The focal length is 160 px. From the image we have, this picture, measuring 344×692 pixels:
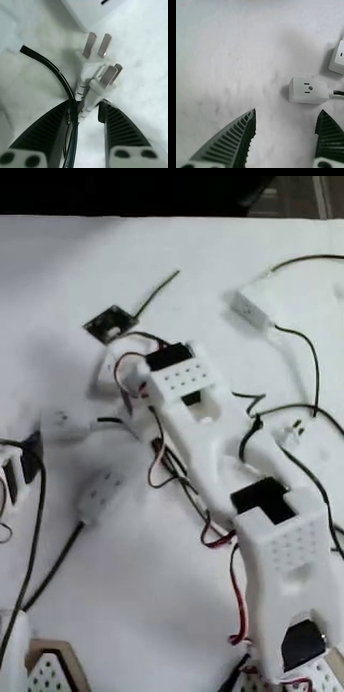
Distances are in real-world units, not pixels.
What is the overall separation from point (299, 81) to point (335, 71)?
6.4 cm

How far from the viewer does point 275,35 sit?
262mm

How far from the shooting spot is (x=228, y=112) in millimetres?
212

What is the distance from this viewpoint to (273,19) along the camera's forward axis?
0.275 meters

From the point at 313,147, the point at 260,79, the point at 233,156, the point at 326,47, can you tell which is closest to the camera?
the point at 233,156

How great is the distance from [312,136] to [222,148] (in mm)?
145

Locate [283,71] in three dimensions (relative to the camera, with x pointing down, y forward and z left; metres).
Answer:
(-0.019, 0.236, -0.034)

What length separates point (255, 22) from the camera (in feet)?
0.894

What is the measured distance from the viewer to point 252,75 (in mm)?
233

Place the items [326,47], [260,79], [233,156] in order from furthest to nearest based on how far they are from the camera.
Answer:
[326,47] → [260,79] → [233,156]

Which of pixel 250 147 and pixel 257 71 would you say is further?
pixel 257 71

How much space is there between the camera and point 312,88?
20.3 centimetres

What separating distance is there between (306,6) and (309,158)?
25.2 cm

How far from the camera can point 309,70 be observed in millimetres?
236

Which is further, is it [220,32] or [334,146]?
[220,32]

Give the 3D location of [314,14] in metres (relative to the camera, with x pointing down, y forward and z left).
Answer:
(-0.124, 0.280, -0.097)

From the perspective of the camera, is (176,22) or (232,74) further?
(176,22)

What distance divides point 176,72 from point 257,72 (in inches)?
4.63

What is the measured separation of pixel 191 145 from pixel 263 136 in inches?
3.49

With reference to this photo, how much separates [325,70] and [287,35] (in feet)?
0.275

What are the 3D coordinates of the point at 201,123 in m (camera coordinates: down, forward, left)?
(0.051, 0.206, 0.076)

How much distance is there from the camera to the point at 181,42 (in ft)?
0.841

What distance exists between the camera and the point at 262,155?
0.192 meters
